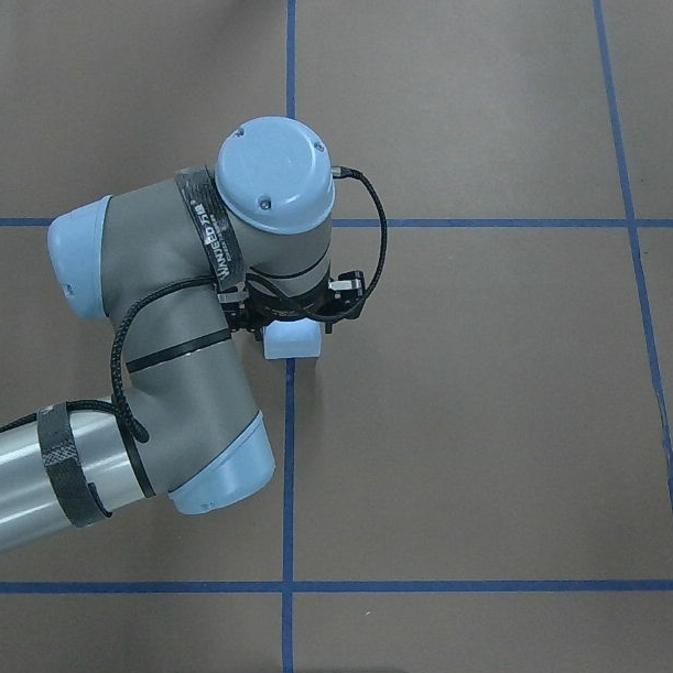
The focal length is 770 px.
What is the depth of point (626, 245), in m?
0.894
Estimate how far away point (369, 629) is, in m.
0.746
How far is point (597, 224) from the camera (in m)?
0.901
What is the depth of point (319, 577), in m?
0.763
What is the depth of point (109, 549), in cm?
76.7
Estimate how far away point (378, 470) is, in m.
0.798
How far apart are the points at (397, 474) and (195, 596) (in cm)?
23.4
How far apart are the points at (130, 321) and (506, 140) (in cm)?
61.7
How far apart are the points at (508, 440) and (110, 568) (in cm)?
42.8
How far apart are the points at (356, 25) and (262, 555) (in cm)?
67.0
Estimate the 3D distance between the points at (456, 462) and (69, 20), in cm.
73.5
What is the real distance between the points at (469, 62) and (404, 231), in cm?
25.9
